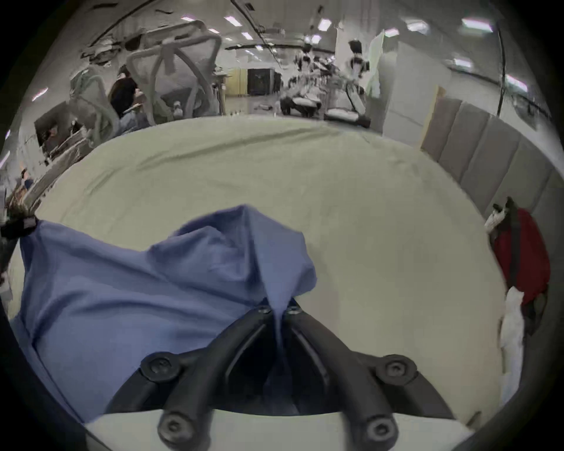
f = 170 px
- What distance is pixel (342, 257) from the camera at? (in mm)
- roughly 172 millimeters
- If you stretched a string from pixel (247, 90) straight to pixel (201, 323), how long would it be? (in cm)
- roughly 734.4 centimeters
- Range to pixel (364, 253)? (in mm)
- roughly 177 millimeters
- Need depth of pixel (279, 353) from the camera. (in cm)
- roughly 8.0 centimeters
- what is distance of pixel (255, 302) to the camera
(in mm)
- roughly 117 millimeters
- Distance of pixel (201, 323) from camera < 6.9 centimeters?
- no
